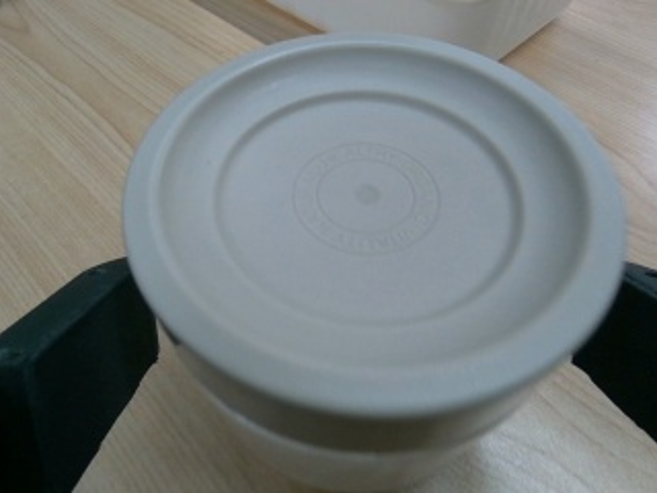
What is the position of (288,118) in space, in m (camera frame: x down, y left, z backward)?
(-0.028, 0.009, -0.096)

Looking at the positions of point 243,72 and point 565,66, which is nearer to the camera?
point 243,72

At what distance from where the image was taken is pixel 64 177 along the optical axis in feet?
0.623

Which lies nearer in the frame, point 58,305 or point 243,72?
point 58,305

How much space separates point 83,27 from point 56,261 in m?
0.169

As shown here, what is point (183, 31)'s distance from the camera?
25.5cm

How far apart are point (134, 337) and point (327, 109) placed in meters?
0.060

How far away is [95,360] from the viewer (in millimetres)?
69

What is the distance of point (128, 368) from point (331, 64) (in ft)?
0.247

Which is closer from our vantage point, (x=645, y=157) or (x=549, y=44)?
(x=645, y=157)

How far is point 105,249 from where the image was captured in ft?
0.552

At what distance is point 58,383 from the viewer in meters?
0.061

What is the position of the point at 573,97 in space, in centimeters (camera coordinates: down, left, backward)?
(-7.3, -12.0, -21.9)

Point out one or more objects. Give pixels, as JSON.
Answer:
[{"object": "tub", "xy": [372, 255]}]

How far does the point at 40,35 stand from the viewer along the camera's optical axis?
0.835 ft

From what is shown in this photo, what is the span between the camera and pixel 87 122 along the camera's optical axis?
0.691ft

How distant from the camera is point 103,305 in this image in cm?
7.0

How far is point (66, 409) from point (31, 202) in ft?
0.502
